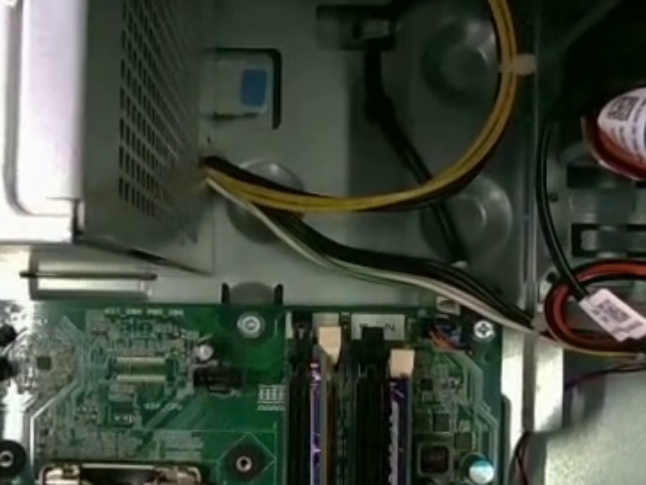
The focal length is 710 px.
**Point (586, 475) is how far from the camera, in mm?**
Maybe 236 mm.

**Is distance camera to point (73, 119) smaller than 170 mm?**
Yes.

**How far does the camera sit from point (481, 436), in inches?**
It's roughly 8.6 in from the lens.

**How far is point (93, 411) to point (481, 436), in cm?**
They're about 12.2 cm apart.

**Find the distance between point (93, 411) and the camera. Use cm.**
I'd estimate 21.3 cm.

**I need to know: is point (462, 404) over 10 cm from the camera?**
Yes.

